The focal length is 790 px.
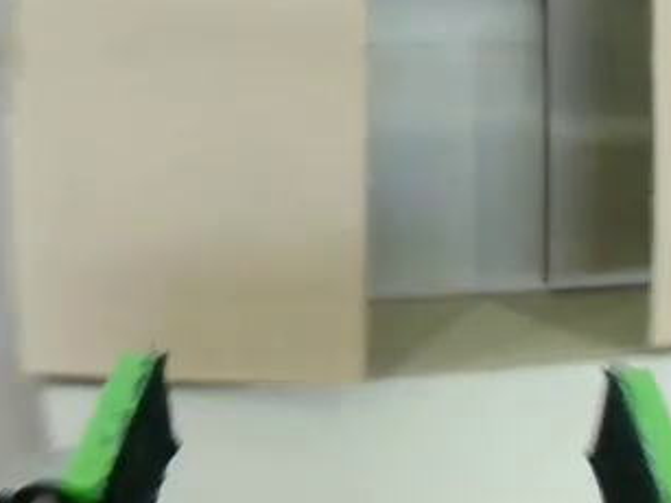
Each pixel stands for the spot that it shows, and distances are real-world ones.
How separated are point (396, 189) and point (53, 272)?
172 millimetres

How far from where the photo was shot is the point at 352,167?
267mm

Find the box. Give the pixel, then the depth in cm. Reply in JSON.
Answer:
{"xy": [191, 42], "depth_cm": 25.5}

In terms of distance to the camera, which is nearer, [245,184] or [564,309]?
[245,184]

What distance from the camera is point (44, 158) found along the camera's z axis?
256 millimetres

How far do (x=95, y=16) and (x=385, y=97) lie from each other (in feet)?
0.512

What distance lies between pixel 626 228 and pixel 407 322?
0.417 feet

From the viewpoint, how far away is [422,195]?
0.374 metres

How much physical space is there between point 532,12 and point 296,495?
0.246 m

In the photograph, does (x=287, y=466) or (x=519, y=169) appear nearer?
(x=287, y=466)

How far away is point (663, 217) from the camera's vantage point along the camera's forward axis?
0.908 feet

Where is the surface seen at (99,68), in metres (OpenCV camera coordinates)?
(-0.079, -0.060, 0.253)

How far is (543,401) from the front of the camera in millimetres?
286

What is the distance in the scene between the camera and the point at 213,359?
271 millimetres

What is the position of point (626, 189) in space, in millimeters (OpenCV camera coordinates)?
(145, -29, 377)

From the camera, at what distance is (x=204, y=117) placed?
0.259 m

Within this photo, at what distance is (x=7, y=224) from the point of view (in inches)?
14.31

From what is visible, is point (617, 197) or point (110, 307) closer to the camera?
point (110, 307)
